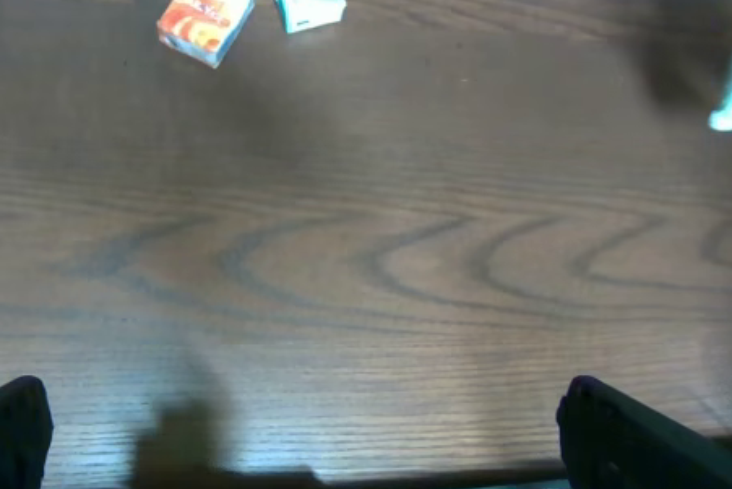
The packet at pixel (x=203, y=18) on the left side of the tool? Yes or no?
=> yes
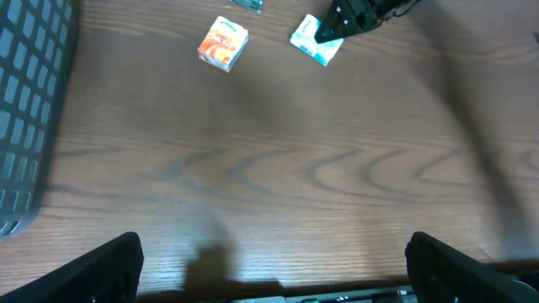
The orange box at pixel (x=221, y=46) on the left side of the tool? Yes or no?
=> yes
